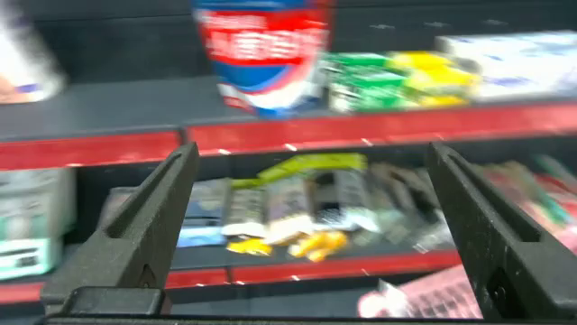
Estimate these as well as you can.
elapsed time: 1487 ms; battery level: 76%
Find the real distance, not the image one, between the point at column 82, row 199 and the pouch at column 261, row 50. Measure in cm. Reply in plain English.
The distance of the point at column 82, row 199 from the pouch at column 261, row 50 is about 74.2 centimetres.
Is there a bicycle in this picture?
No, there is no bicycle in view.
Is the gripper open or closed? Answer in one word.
Open
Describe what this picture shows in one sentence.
A blurry view past two dark gripper fingers shows dark shelves with red edges holding various colourful packaged goods.
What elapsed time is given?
1487 ms
